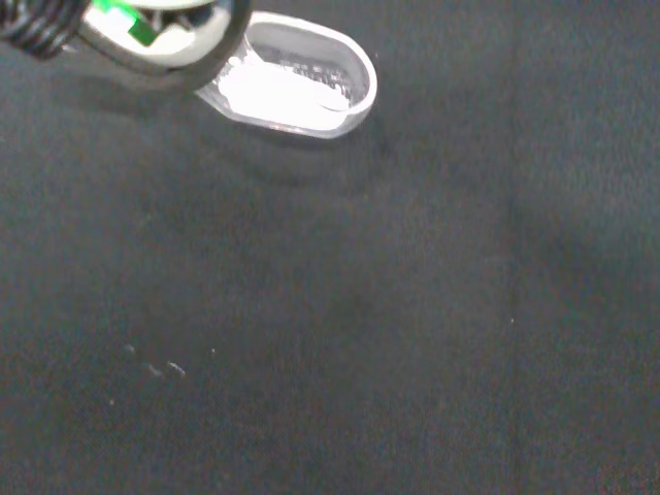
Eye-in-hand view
Operator: Find the depth of the weighing funnel at <300, 77>.
Robot: Roughly 214 millimetres from the viewpoint.
Operator: For this image, determine the depth of point <323, 253>.
Robot: It's 197 millimetres away.
Operator: depth of point <323, 140> relative to point <35, 377>, how much more
Robot: Depth difference is 43 millimetres.
